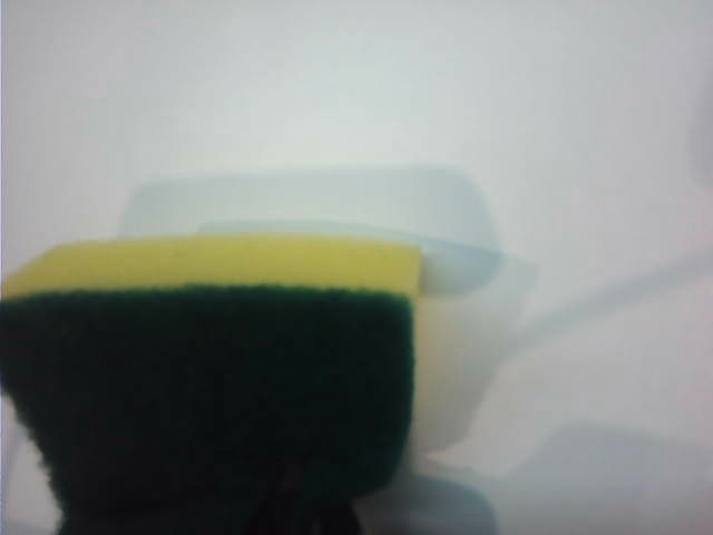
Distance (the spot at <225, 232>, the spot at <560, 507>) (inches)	3.5
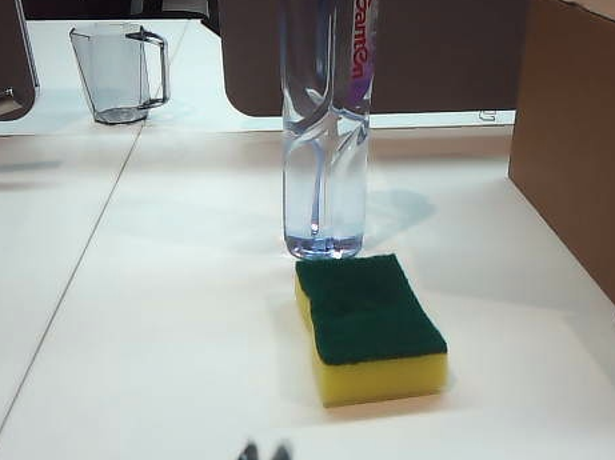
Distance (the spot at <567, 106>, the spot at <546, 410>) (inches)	9.6
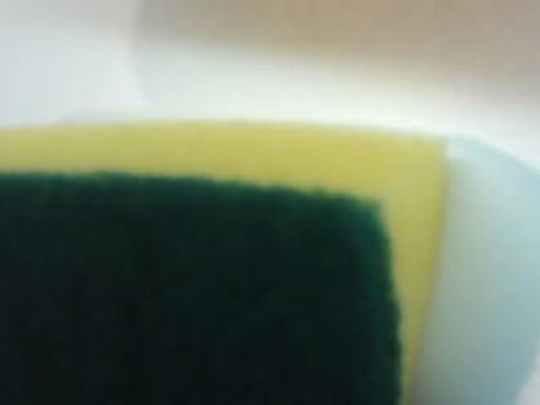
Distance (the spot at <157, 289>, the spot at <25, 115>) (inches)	3.0
